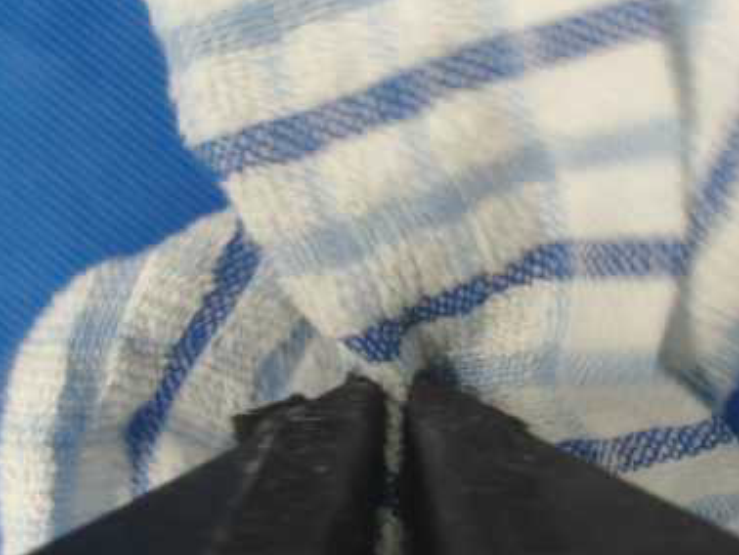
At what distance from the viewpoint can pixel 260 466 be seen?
4.56 inches

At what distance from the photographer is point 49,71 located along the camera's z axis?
18.0 centimetres

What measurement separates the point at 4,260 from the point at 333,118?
0.052 metres

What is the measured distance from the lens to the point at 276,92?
16.3 centimetres

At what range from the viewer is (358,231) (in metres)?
0.159

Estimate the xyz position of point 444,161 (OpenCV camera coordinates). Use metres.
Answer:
(0.009, -0.014, 0.160)

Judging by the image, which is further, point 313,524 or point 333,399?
point 333,399

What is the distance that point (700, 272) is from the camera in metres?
0.156

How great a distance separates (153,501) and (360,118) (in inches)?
2.76

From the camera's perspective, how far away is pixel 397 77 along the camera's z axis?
0.161m

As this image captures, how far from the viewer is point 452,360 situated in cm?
15.9

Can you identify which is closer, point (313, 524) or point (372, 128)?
point (313, 524)

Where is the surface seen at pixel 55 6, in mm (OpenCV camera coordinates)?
(-44, -38, 180)

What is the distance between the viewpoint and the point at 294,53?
16.3cm

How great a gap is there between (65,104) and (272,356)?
48 millimetres

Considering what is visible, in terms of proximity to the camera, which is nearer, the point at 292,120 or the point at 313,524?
the point at 313,524

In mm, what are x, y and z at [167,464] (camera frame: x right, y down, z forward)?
(-26, 24, 163)

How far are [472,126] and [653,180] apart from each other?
0.077 feet

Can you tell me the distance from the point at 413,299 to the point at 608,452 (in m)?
0.030

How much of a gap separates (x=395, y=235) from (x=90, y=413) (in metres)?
0.044

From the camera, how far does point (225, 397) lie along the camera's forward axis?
16.5 cm
